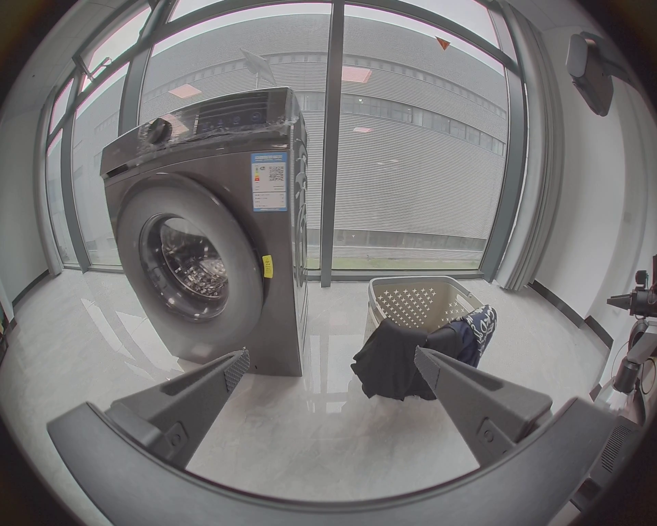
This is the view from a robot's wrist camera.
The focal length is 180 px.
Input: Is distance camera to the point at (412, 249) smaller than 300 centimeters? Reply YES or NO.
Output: YES
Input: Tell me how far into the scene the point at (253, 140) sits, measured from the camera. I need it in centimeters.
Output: Approximately 26.5 centimeters.
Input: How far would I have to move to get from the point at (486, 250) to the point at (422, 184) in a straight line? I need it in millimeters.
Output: I get 945 millimeters.
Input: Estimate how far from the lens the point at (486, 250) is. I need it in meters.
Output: Somewhere near 1.290 meters.
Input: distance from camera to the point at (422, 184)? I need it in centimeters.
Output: Somewhere near 104.8 centimeters.
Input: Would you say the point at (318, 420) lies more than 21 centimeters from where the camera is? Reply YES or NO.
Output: YES
